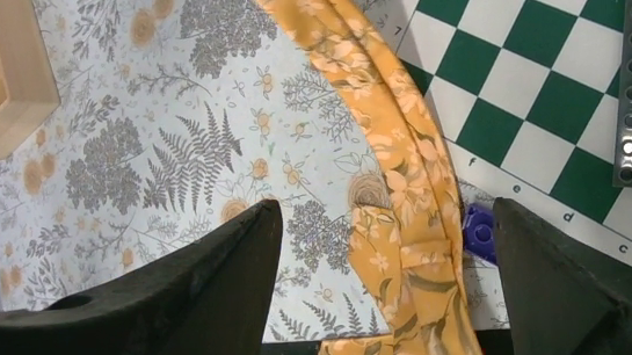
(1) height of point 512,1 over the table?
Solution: 0 mm
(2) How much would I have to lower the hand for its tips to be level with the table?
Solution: 212 mm
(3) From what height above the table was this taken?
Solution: 342 mm
